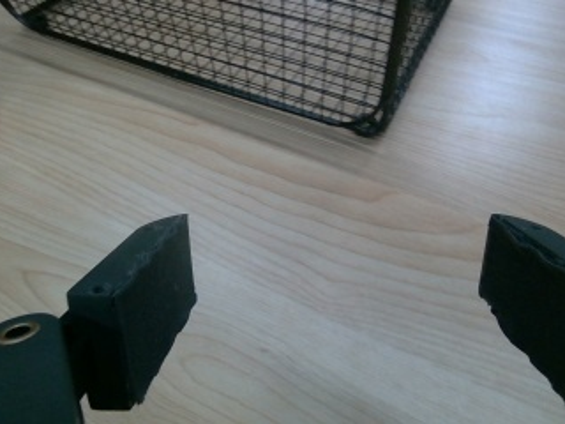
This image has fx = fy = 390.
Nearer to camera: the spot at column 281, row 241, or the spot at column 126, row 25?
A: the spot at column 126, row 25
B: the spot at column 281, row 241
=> B: the spot at column 281, row 241
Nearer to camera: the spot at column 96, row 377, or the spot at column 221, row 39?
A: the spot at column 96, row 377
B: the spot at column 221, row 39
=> A: the spot at column 96, row 377
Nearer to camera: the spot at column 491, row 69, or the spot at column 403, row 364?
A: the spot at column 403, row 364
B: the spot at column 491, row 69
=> A: the spot at column 403, row 364
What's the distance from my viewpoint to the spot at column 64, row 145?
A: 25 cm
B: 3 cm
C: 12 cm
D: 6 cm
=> A: 25 cm
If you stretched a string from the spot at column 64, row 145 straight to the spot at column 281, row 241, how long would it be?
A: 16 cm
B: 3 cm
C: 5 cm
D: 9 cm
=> A: 16 cm
